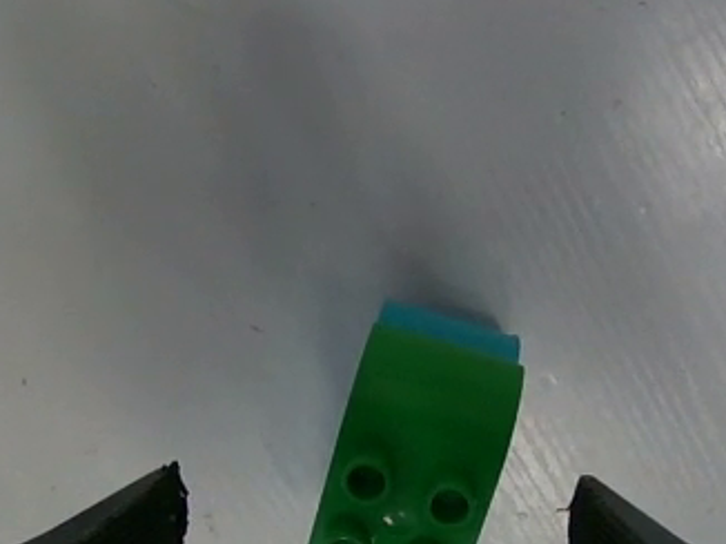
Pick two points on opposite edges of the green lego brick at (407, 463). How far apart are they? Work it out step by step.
Physical size ≈ 3.1 cm
Opposite edges: (336, 442), (492, 488)
Size in the image = √((492 - 336)² + (488 - 442)²) = 163 px
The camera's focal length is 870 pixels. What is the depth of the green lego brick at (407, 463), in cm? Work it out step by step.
Depth = focal length · physical size / size in the image = 870 · 3.1 / 163 = 16.5 cm
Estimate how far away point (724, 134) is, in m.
0.20
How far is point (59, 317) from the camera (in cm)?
22.2
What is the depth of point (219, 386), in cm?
22.5
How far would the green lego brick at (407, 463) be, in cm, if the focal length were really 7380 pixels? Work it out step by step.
Depth = focal length · physical size / size in the image = 7380 · 3.1 / 163 = 140.4 cm
